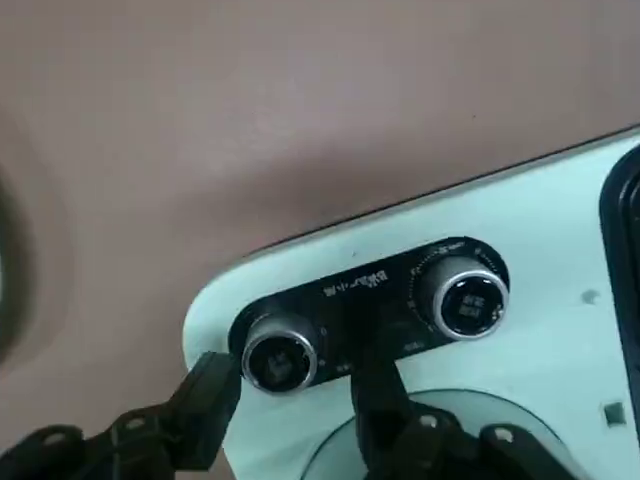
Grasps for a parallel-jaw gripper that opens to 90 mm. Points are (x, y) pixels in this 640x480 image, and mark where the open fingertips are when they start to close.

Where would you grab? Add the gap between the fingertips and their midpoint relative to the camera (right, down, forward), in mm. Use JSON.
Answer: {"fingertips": [[406, 337], [502, 248]], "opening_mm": 58, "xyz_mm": [59, 22, 174]}

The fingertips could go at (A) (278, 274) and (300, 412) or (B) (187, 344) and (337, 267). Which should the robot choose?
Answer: A

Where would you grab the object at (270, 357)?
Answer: [[222, 338], [338, 356]]

